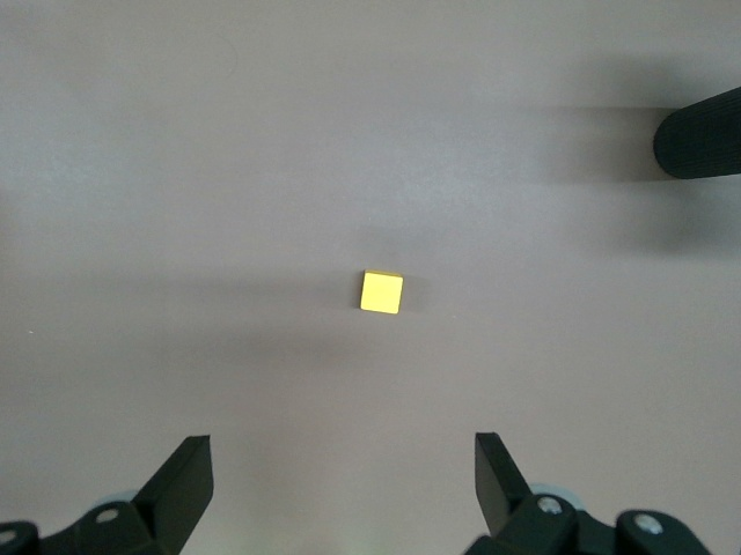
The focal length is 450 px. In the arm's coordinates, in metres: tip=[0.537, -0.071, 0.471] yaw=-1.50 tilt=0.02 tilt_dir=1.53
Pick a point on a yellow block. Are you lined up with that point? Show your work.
Yellow block: pixel (382, 286)
Going straight down, the gripper lands at: (369, 287)
Gap right in the image ~ 0.017 m
Gap up in the image ~ 0.002 m
Image right, in the arm's axes = (cos(yaw), sin(yaw)) = (cos(-1.50), sin(-1.50)) = (0.071, -0.997)
Image up, in the arm's axes = (-sin(yaw), cos(yaw)) = (0.997, 0.071)
Move = gap right * image right + gap up * image up = 0.017 * (0.071, -0.997) + 0.002 * (0.997, 0.071) = (0.003, -0.017) m
Goal = tip + move = (0.537, -0.071) + (0.003, -0.017) = (0.540, -0.088) m
Length of the move = sqrt(0.003**2 + (-0.017)**2) = 0.017 m
Lined up (within 0.02 m)? 0.017 < 0.02, so yes
